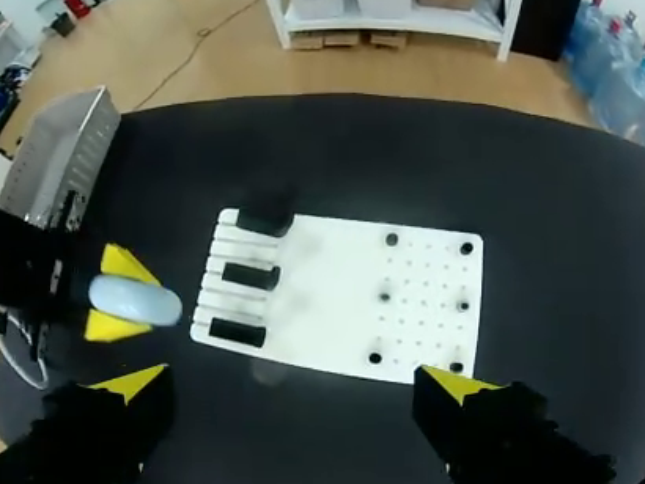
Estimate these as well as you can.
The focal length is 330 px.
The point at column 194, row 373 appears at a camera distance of 32.7 centimeters.
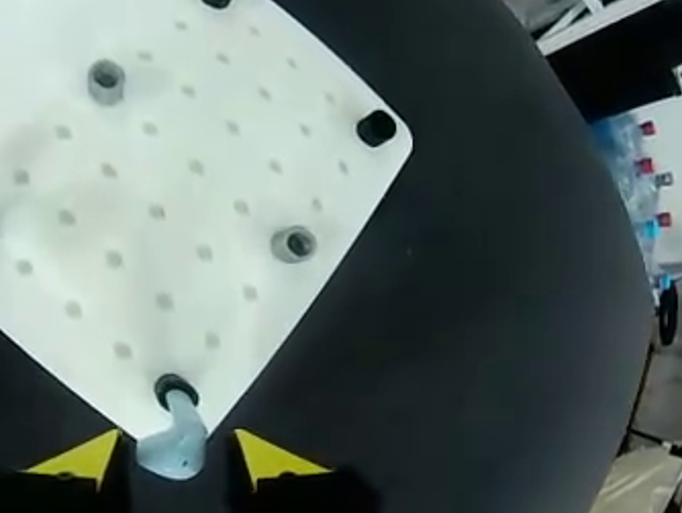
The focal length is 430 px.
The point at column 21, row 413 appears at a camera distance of 10.1 centimeters.
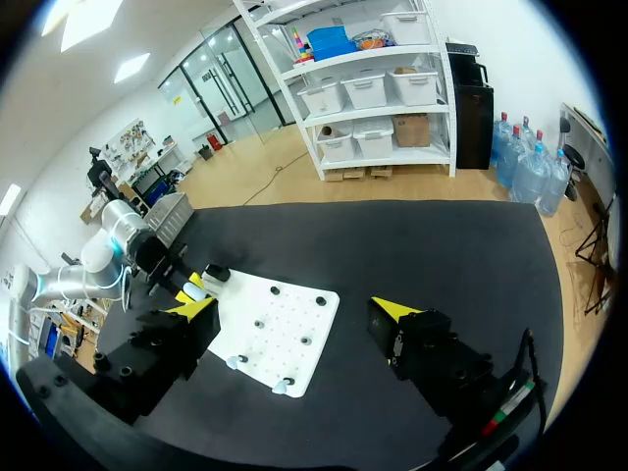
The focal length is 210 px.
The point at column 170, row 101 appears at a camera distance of 338.4 centimeters.
